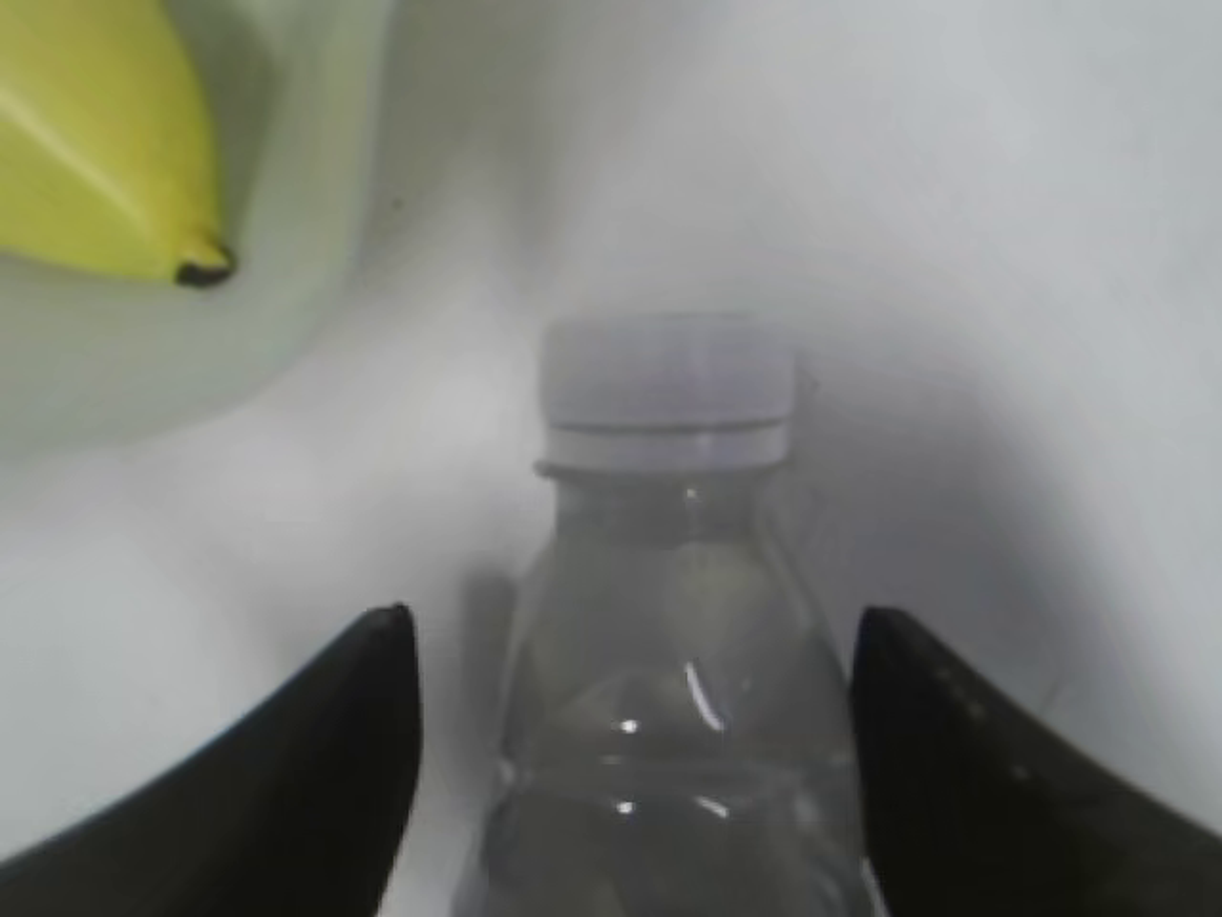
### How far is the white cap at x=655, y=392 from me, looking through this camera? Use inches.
5.5 inches

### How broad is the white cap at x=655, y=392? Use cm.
2.4 centimetres

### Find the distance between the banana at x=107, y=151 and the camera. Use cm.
9.3 centimetres

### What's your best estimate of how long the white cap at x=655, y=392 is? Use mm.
38 millimetres

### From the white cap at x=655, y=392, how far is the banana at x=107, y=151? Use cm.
7.6 centimetres

